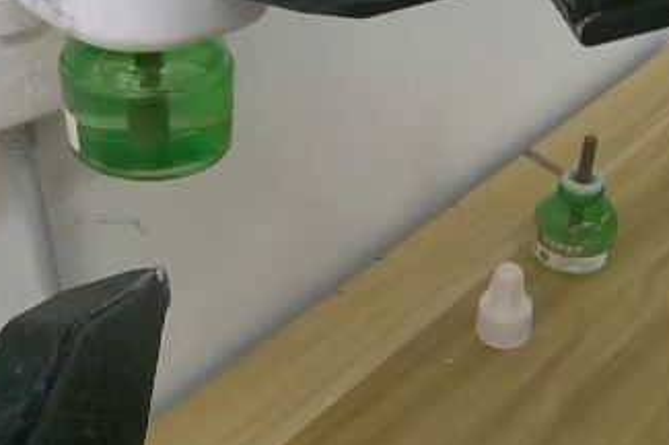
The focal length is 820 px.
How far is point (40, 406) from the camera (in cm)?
6.8
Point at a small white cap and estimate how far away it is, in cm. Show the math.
Location: (505, 318)
Opposite edges: (505, 264), (505, 349)
Size in the image = 349 − 264 = 85 px
True size ≈ 4.3 cm
Distance from the camera = focal length × true size / size in the image = 820 × 4.3 / 85 = 41.5 cm
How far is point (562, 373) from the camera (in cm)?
39.2
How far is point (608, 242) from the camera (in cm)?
43.2
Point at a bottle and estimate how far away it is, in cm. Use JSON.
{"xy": [579, 219], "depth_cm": 42.2}
